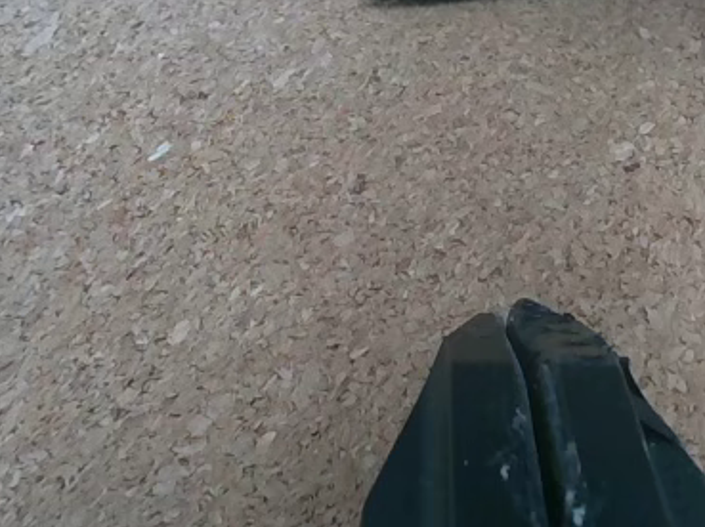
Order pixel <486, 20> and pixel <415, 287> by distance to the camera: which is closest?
Pixel <415, 287>.

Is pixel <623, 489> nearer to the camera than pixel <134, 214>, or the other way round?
Pixel <623, 489>.

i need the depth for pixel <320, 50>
About 5.6 in.

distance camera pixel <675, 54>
About 5.2 in.

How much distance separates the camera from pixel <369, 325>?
About 4.3 in.

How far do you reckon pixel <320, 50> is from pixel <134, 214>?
About 1.8 in.

